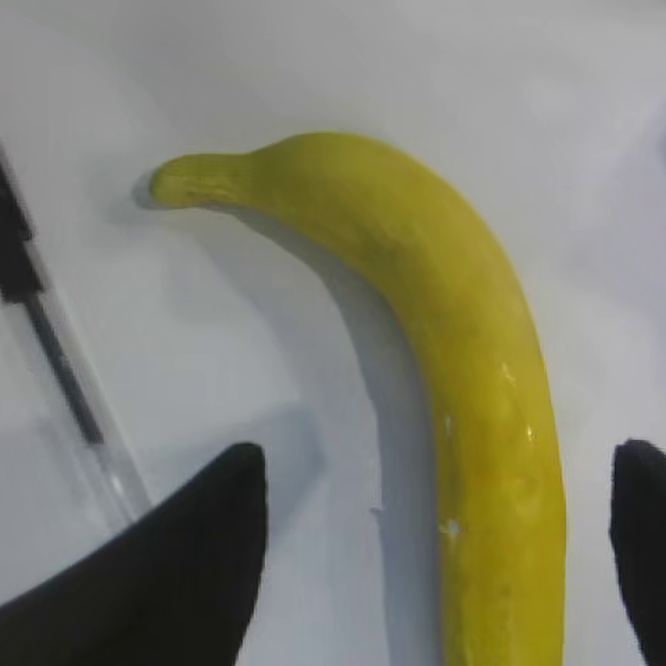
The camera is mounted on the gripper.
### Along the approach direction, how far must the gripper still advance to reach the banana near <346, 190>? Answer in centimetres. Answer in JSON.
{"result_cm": 8.6}

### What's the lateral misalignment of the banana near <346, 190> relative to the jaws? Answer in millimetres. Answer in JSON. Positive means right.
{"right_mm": -26}

